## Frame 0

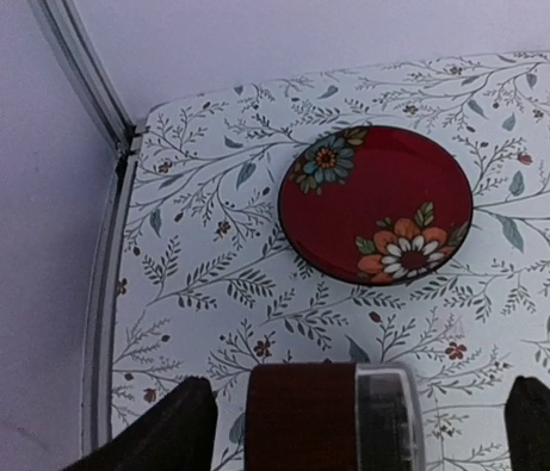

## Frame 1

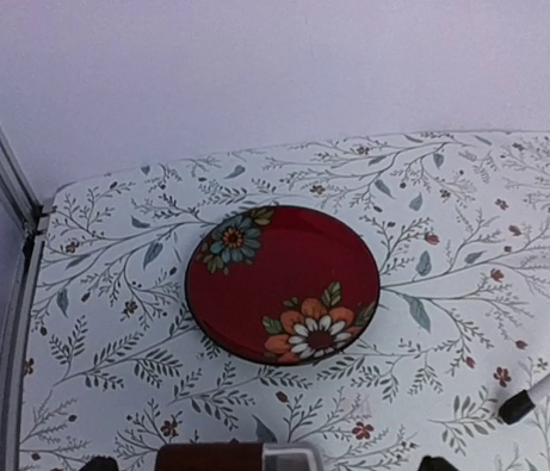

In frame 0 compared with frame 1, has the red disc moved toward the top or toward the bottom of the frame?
toward the top
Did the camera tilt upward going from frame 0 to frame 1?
yes
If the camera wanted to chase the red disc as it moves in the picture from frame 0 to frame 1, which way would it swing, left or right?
left
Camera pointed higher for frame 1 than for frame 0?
yes
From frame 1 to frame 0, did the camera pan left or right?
left
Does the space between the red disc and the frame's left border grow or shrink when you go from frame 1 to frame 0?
grow
